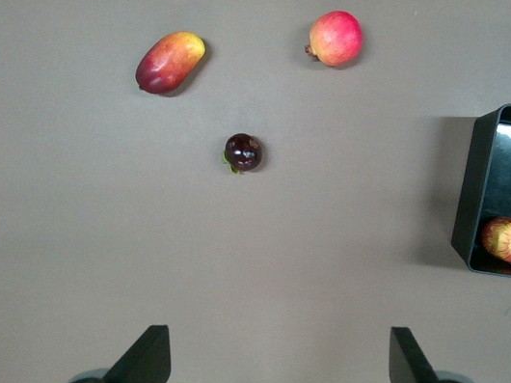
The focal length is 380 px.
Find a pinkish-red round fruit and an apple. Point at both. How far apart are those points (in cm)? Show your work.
Pinkish-red round fruit: pixel (335, 34), depth ≈ 53.1 cm
Apple: pixel (508, 238), depth ≈ 56.9 cm
Gap in the image plane ≈ 40.0 cm
Depth gap = 56.9 − 53.1 = 3.8 cm
Total distance = √(gap in the image plane² + depth gap²) = √(40.0² + 3.8²) = 40.2 cm
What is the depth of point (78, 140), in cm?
65.0
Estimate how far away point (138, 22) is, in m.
0.614
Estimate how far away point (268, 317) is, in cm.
68.3
